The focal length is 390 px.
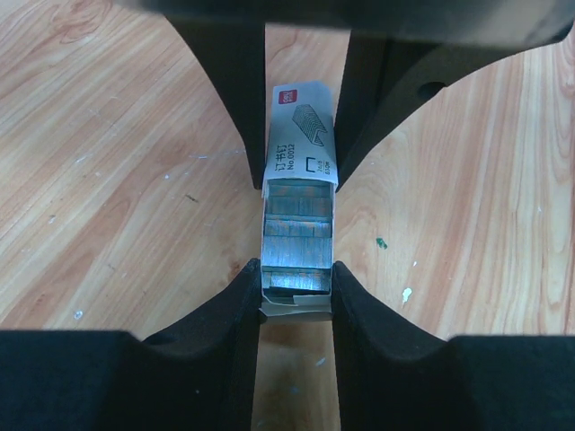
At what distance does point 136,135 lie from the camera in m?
0.193

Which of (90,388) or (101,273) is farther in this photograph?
(101,273)

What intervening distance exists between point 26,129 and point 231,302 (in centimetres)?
15.6

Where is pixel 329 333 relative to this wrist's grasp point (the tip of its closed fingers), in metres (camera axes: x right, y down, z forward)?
(0.012, 0.026, 0.003)

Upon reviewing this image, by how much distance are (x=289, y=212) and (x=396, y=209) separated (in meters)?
0.061

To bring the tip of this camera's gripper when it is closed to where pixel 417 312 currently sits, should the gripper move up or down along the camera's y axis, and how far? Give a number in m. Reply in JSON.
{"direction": "down", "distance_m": 0.021}

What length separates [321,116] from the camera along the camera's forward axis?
16.8cm

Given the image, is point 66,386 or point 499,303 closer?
point 66,386

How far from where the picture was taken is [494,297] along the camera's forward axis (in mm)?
165

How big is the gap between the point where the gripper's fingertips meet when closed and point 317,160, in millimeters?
44

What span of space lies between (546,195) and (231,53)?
0.183 meters

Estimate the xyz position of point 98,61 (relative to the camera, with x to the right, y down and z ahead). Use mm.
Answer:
(-104, -85, 217)

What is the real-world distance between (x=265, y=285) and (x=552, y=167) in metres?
0.178

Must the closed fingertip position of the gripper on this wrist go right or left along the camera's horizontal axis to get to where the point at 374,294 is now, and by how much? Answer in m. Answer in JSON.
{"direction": "right", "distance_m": 0.032}

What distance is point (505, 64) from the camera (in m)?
0.254

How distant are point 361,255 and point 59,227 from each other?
12.9cm

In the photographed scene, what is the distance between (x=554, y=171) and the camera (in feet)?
0.681

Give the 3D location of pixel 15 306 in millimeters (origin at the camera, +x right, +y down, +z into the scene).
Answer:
(-101, 34, 146)

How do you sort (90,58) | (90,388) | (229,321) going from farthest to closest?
1. (90,58)
2. (229,321)
3. (90,388)

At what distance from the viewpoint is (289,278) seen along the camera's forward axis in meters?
0.140

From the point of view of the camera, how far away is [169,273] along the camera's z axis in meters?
0.158

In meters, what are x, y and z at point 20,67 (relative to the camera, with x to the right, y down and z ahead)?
(-0.142, -0.078, 0.209)

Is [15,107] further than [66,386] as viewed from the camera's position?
Yes

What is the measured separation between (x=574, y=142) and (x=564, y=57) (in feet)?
0.276

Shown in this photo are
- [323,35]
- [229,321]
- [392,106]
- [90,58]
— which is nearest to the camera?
[229,321]

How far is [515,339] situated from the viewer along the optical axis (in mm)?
34

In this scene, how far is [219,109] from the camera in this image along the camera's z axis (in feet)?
0.679
